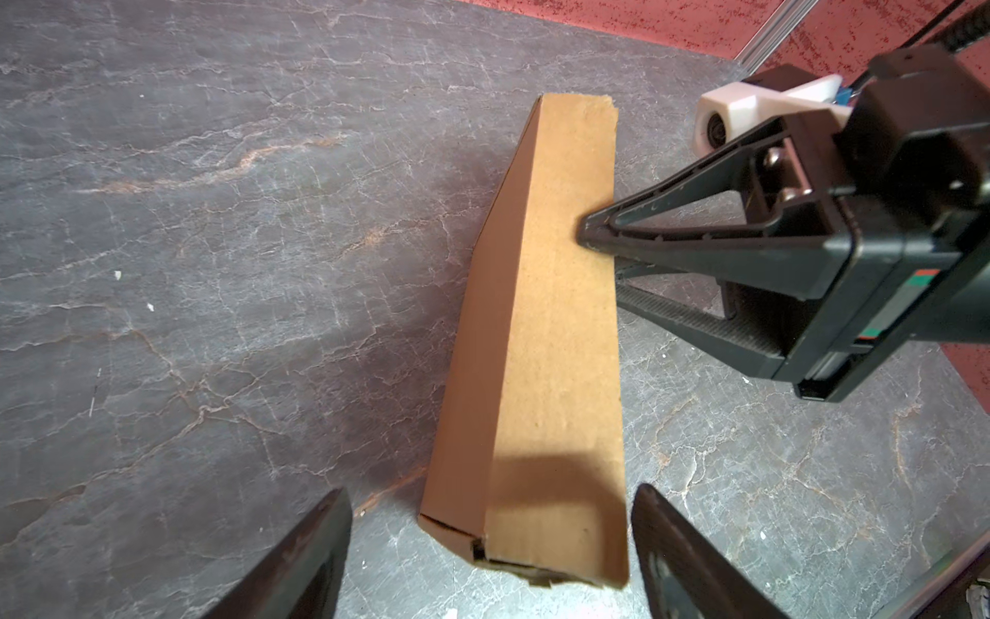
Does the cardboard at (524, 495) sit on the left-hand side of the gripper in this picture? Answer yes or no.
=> No.
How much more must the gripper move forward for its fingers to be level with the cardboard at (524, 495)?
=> About 1.0 centimeters.
